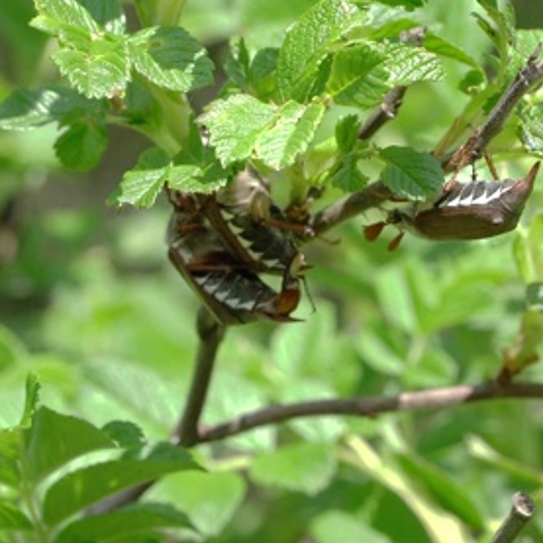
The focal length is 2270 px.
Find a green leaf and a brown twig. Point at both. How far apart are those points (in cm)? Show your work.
Green leaf: pixel (110, 479), depth ~ 39.7 cm
Brown twig: pixel (516, 393), depth ~ 41.4 cm
Gap across the image ~ 7.3 cm
Depth gap = 41.4 - 39.7 = 1.7 cm
Total distance = sqrt(gap across the image**2 + depth gap**2) = sqrt(7.3**2 + 1.7**2) = 7.5 cm
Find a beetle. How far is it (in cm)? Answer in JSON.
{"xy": [465, 210], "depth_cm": 36.5}
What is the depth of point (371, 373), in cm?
54.8
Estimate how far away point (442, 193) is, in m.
0.37
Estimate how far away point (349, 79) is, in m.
0.36
